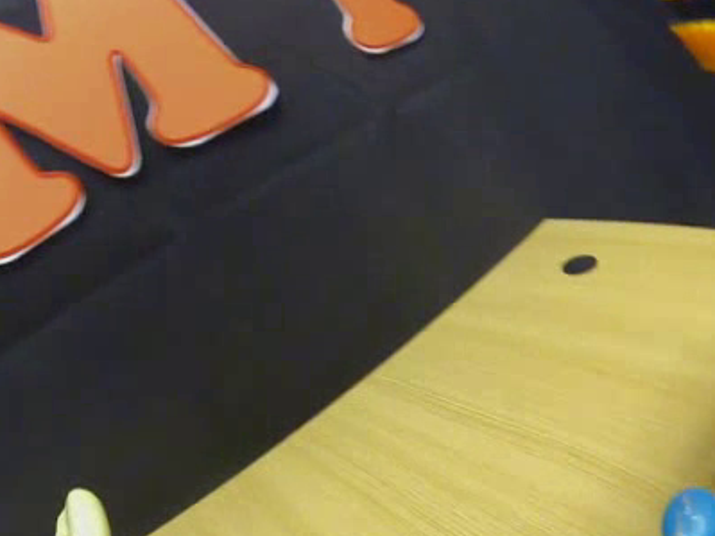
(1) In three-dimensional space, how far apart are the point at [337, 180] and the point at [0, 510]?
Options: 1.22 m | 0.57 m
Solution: 0.57 m
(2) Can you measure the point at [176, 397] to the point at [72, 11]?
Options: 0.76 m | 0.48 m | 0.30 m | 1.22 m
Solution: 0.48 m
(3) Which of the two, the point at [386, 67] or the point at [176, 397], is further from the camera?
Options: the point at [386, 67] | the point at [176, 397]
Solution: the point at [386, 67]
